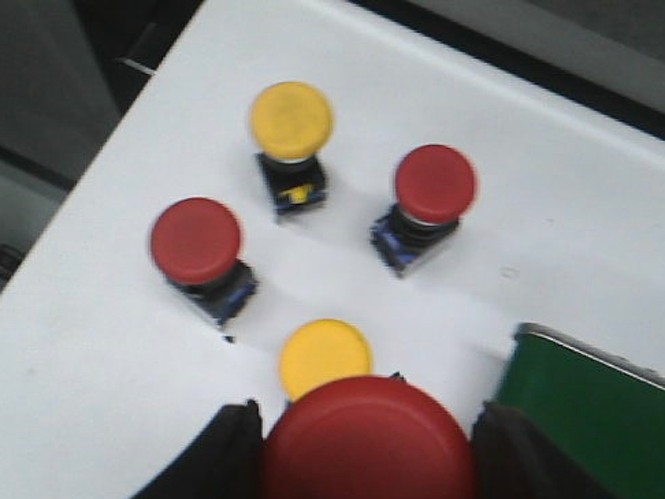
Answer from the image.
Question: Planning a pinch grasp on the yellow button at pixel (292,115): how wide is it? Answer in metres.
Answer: 0.036

